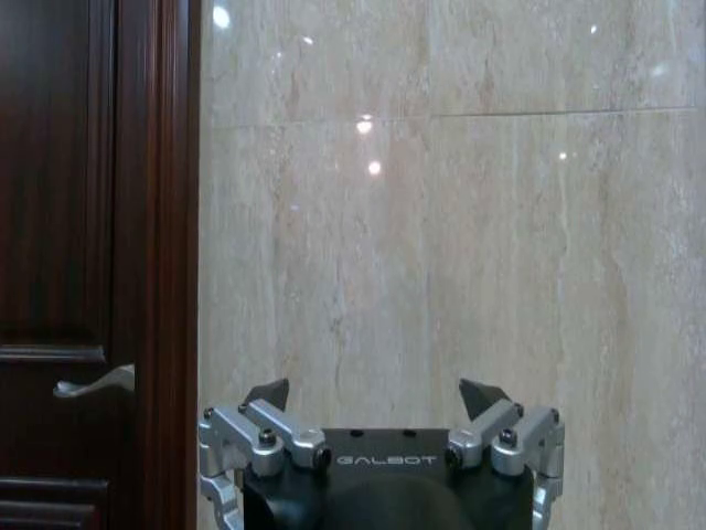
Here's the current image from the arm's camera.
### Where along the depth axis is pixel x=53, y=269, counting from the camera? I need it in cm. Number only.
51.9

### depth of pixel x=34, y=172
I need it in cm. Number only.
52.7

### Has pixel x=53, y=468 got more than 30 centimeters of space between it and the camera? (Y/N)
Y

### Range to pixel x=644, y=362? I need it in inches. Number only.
13.6

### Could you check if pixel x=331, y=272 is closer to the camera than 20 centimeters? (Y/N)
N

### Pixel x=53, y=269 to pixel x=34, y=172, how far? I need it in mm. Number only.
114

